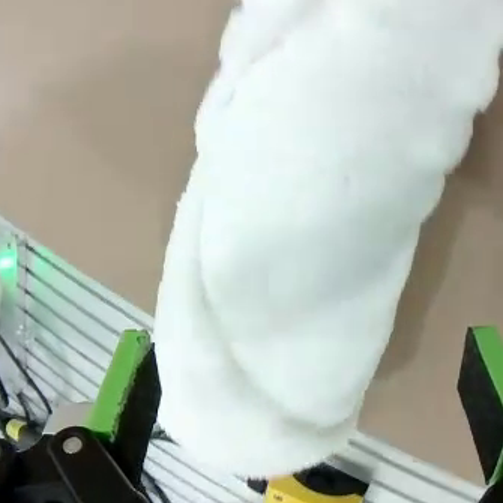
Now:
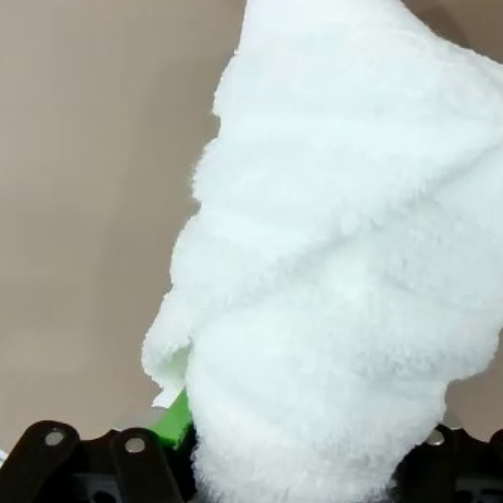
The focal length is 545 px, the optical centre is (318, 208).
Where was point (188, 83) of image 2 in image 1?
out of view
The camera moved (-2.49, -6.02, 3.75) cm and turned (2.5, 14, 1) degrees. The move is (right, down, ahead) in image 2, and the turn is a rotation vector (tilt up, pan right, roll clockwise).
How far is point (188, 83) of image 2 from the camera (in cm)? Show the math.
Same point in image 1: out of view, so can't triangulate
Depth: about 16.0 cm
